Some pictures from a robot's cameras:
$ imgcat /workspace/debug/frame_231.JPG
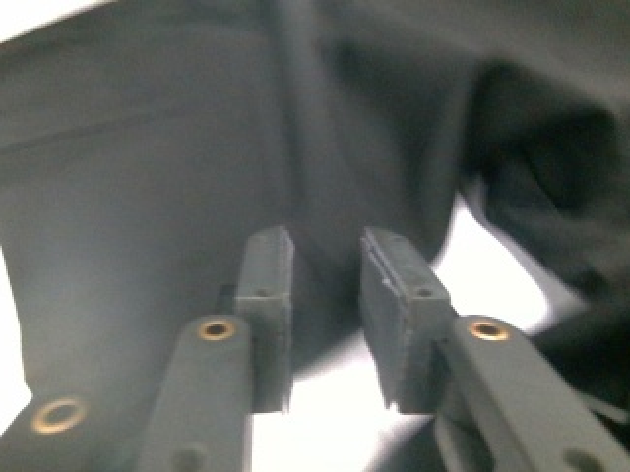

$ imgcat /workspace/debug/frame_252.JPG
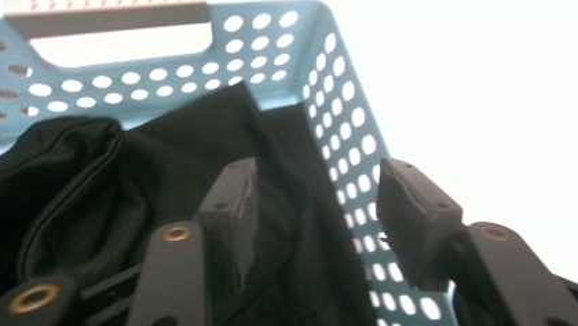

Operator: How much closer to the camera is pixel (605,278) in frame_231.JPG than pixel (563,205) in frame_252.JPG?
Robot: 14.3 centimeters.
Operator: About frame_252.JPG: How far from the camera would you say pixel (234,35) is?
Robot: About 15.9 centimeters.
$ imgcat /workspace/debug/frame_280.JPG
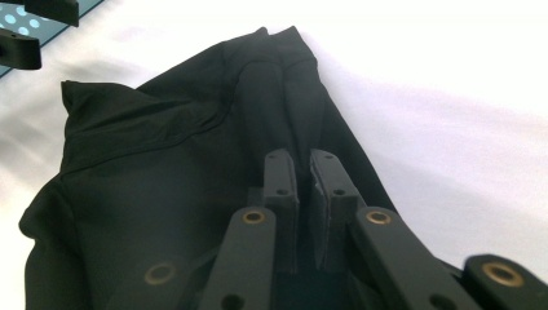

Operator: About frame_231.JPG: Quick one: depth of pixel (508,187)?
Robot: About 13.2 centimeters.
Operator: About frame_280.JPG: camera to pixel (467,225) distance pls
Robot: About 13.2 centimeters.
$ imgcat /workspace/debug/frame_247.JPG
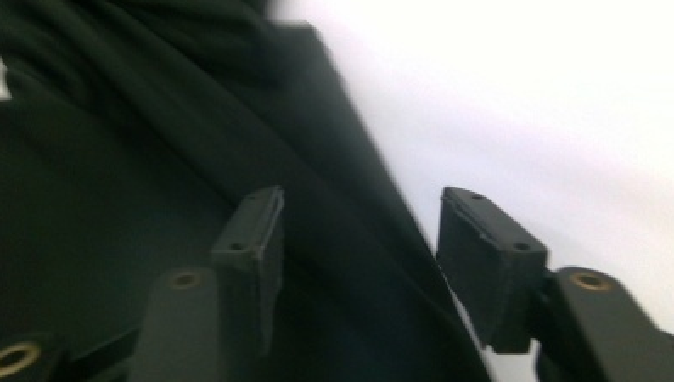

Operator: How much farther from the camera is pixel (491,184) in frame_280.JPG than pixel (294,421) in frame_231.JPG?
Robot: 2.5 centimeters.
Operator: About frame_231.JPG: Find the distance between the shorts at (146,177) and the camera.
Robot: About 14.1 centimeters.
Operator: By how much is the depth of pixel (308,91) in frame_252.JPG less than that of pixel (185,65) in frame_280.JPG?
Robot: 3.2 centimeters.
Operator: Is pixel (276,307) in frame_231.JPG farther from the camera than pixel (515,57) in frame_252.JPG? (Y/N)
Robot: N.
